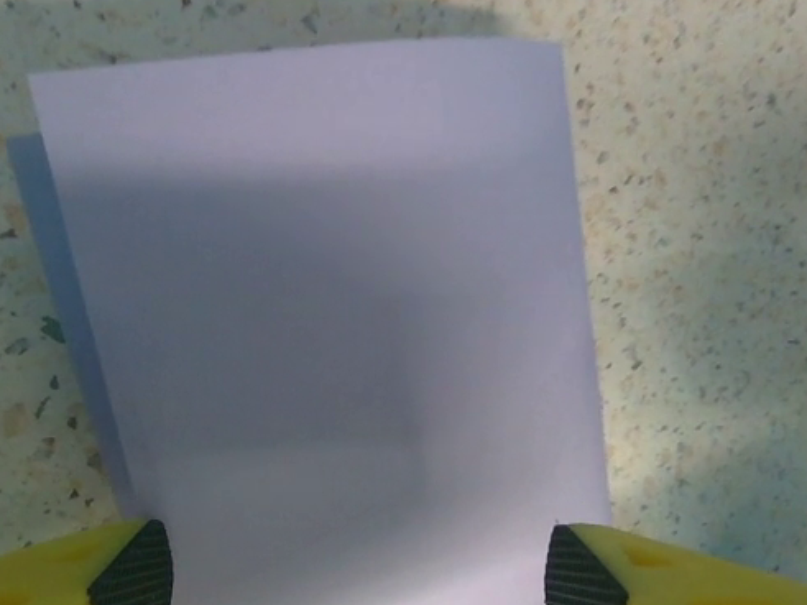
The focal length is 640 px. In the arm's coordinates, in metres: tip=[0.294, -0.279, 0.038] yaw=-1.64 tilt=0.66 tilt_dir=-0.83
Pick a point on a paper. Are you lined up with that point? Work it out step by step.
Paper: pixel (313, 250)
Spot straight below the gripper: (298, 512)
Offset right in the picture ≈ 0.001 m
Offset up in the picture ≈ 0.046 m
Picture right, in the arm's axes = (cos(yaw), sin(yaw)) = (cos(-1.64), sin(-1.64)) = (-0.069, -0.998)
Picture up, in the arm's axes = (-sin(yaw), cos(yaw)) = (0.998, -0.069)
Move = offset right × picture right + offset up × picture up = 0.001 × (-0.069, -0.998) + 0.046 × (0.998, -0.069) = (0.046, -0.004) m
New position = tip + move = (0.294, -0.279) + (0.046, -0.004) = (0.340, -0.283) m
Distance to move = √(0.046² + (-0.004)²) = 0.046 m
Lined up (within 0.02 m)? 0.046 ≥ 0.02, so no
